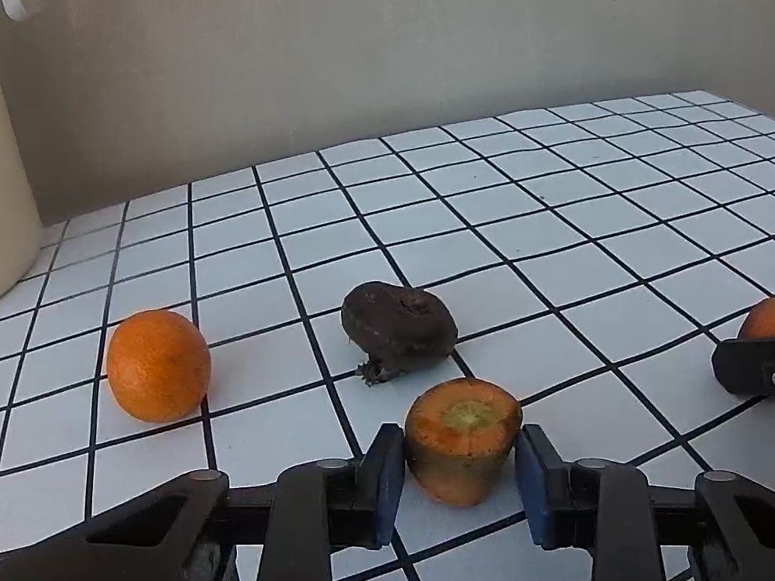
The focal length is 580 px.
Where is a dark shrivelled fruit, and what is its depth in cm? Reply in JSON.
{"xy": [398, 324], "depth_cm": 19.6}
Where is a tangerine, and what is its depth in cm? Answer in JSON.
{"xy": [158, 355], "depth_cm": 17.1}
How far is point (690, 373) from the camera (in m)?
0.202
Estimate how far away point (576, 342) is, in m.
0.220
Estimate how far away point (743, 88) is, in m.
0.572
